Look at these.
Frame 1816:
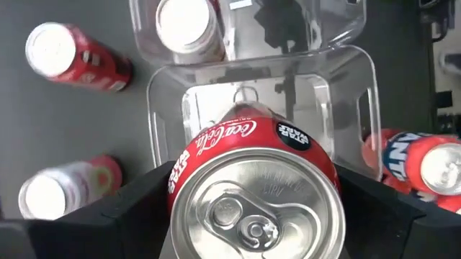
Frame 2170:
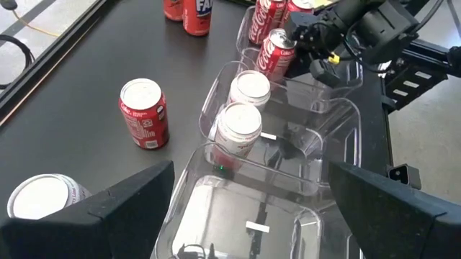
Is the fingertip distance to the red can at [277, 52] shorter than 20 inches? yep
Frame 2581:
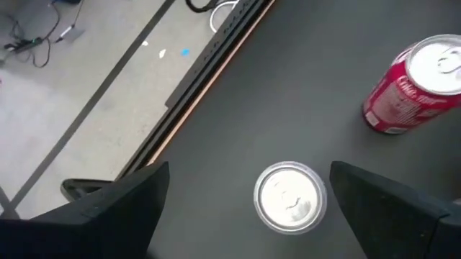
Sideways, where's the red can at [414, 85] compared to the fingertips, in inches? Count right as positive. +5.7
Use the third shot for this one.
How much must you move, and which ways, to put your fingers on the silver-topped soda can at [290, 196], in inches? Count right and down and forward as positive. (+1.5, +2.5, +2.8)
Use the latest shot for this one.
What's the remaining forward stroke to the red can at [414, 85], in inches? 4.0
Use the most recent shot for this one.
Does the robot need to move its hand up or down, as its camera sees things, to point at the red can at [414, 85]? up
